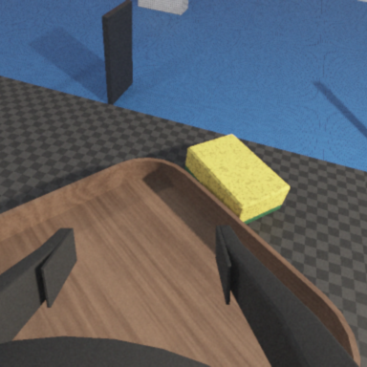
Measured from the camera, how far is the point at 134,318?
0.731 ft

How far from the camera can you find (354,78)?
7.524 feet

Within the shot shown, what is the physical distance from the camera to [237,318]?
0.758 feet

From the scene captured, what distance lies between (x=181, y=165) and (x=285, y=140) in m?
1.458

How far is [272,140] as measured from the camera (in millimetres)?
1677

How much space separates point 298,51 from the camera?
2.535 m

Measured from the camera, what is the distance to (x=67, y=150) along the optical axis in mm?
342

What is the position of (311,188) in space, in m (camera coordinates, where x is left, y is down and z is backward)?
(-0.132, 0.005, -0.339)

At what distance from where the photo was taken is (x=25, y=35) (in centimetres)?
227.0

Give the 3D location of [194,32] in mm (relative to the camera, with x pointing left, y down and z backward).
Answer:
(-88, -1227, -2623)

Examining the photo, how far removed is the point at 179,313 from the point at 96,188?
0.428ft

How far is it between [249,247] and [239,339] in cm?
7.1

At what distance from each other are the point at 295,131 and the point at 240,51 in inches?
38.79

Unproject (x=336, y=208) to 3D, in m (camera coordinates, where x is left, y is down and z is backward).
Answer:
(-0.150, 0.024, -0.324)

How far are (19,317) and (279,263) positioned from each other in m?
0.190

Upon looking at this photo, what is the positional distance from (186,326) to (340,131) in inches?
72.46

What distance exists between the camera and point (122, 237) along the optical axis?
0.268m

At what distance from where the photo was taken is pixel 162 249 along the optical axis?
0.265m
